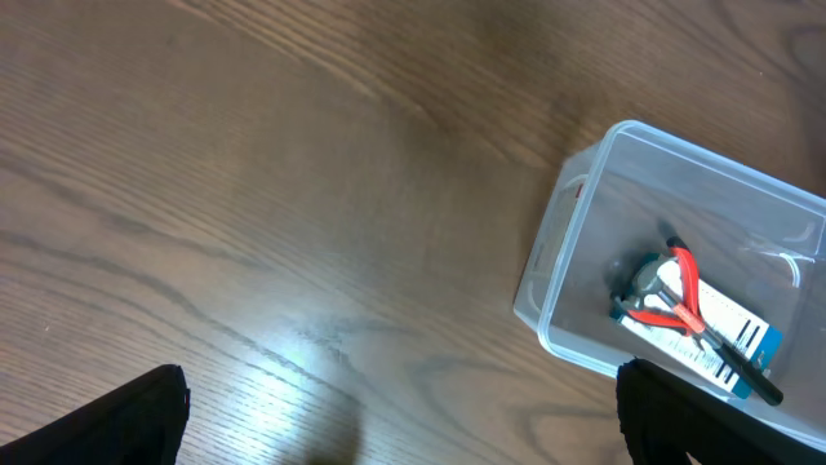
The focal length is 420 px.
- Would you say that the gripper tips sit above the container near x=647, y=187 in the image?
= no
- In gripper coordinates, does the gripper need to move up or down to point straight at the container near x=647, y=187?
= down
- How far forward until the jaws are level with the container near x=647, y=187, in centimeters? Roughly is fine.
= 32
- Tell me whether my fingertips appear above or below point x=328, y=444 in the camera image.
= above
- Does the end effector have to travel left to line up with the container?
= no
